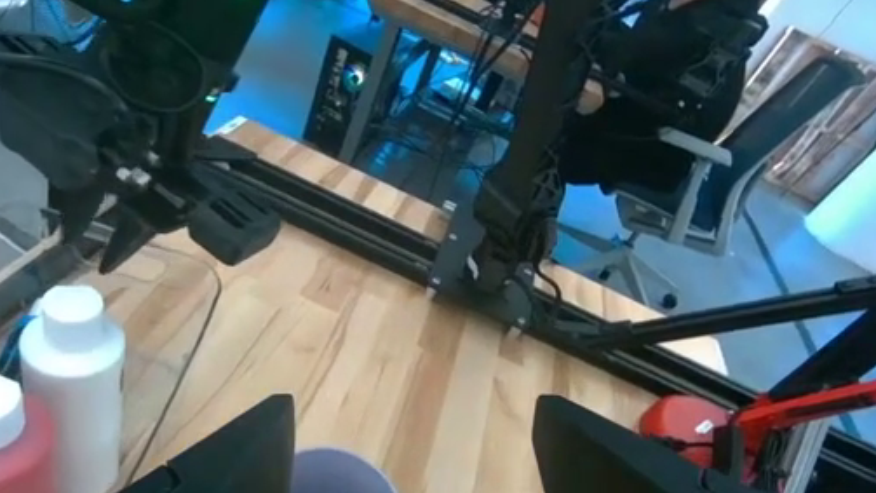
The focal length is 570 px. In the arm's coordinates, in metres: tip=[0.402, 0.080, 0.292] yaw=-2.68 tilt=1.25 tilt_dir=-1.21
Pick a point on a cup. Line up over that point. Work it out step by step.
Cup: at (326, 490)
Where the gripper would land: below the picture
Gap right in the picture ≈ 0.020 m
Gap up in the picture ≈ 0.110 m
Picture right, in the arm's axes = (cos(yaw), sin(yaw)) = (cos(-2.68), sin(-2.68)) = (-0.895, -0.445)
Picture up, in the arm's axes = (-sin(yaw), cos(yaw)) = (0.445, -0.895)
Move = gap right × picture right + gap up × picture up = 0.020 × (-0.895, -0.445) + 0.110 × (0.445, -0.895) = (0.031, -0.107) m
New position = tip + move = (0.402, 0.080) + (0.031, -0.107) = (0.433, -0.027) m
Distance to move = √(0.031² + (-0.107)²) = 0.111 m
Lined up to begin with (within 0.02 m)? 0.111 ≥ 0.02, so no
